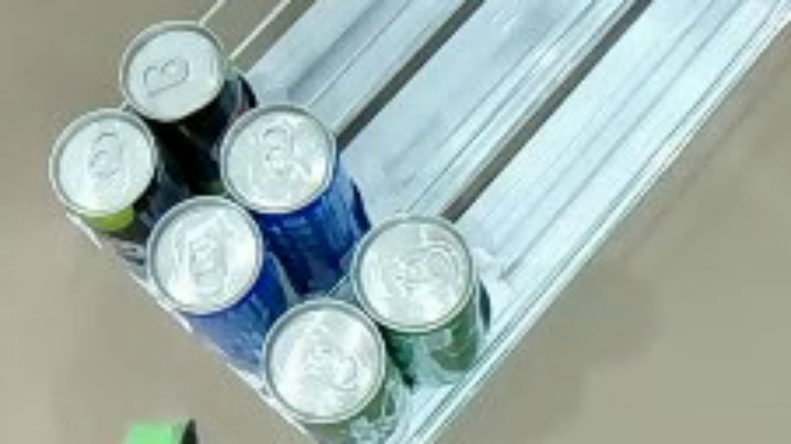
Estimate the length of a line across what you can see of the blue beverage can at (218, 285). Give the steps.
Real size ≈ 4.8 cm
Opposite edges: (184, 320), (263, 241)
Size in the image = √((263 − 184)² + (320 − 241)²) = 112 px
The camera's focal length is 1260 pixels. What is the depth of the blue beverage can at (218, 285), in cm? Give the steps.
Depth = focal length × real size / size in the image = 1260 × 4.8 / 112 = 54.0 cm
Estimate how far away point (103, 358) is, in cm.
65.0
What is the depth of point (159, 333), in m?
0.655
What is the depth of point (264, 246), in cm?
53.6
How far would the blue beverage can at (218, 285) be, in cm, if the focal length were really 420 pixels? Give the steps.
Depth = focal length × real size / size in the image = 420 × 4.8 / 112 = 18.0 cm
